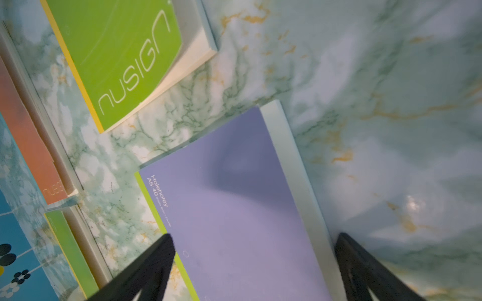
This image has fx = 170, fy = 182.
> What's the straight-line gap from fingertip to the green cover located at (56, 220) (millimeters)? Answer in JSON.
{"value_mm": 347}
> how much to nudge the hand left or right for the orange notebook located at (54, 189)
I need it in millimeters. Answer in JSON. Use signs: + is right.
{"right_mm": -264}
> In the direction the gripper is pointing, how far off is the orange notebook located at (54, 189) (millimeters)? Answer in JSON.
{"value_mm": 117}
